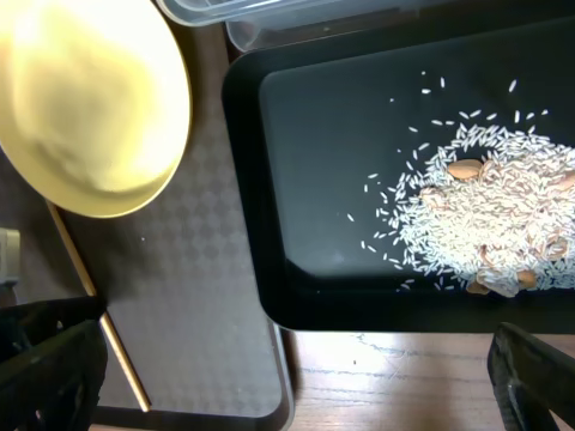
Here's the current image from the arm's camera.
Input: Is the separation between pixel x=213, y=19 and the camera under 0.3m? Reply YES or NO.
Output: YES
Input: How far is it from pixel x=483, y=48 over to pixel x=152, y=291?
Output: 0.313m
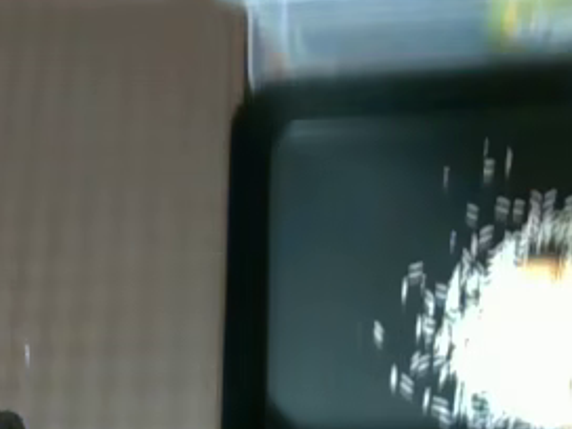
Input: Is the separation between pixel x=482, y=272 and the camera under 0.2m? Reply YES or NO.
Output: NO
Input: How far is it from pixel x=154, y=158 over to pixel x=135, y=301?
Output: 0.077m
